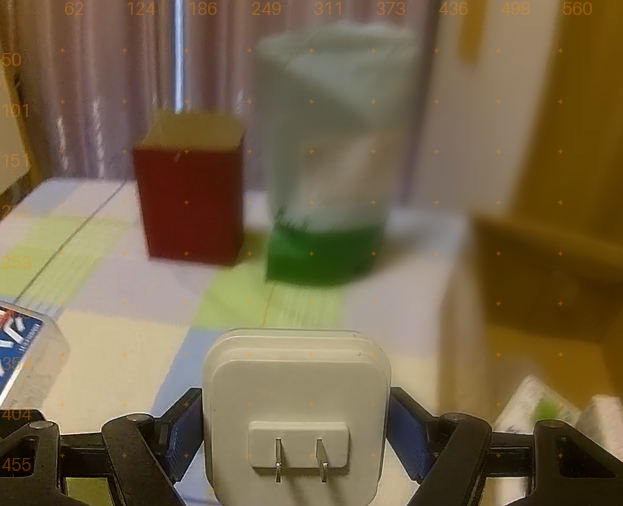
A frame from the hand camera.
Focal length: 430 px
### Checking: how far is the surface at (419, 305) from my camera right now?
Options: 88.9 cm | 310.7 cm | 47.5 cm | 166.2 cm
47.5 cm

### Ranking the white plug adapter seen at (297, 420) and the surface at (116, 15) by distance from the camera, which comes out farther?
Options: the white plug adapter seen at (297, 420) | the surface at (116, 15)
the surface at (116, 15)

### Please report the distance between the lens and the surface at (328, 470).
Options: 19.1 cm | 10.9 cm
10.9 cm

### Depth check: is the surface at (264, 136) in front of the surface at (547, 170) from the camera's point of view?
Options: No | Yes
Yes

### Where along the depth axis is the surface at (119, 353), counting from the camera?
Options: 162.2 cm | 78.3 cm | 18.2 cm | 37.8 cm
37.8 cm

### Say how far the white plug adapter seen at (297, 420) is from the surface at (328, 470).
1.7 cm

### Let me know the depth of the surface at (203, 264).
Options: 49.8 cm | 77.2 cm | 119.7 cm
49.8 cm

